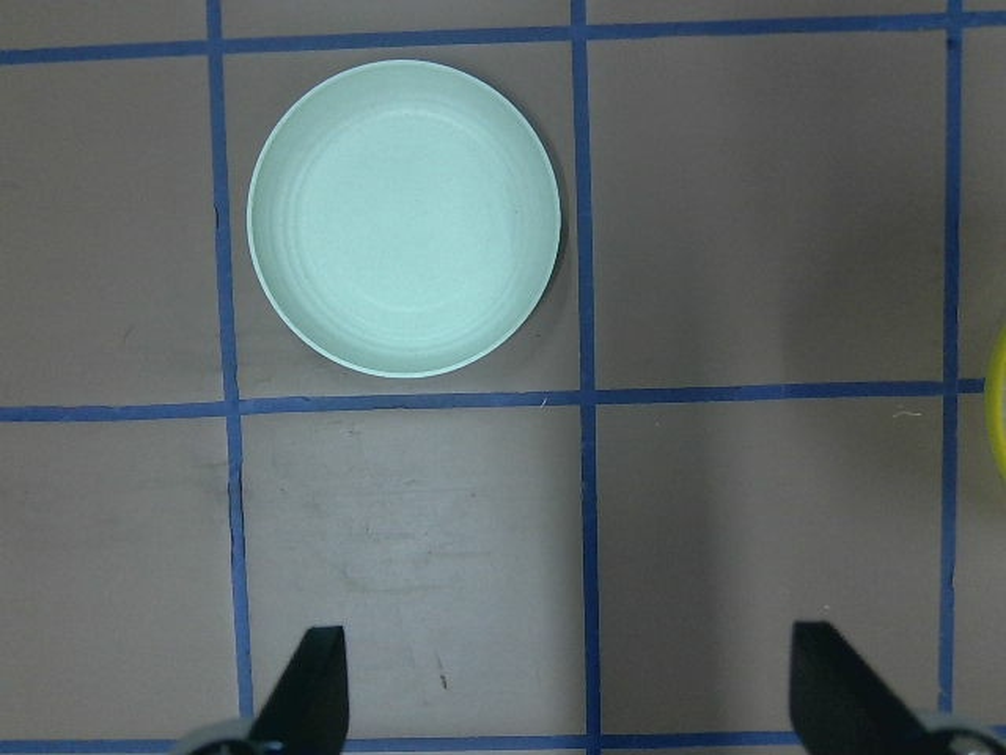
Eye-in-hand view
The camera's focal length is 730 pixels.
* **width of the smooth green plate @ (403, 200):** 20.0 cm
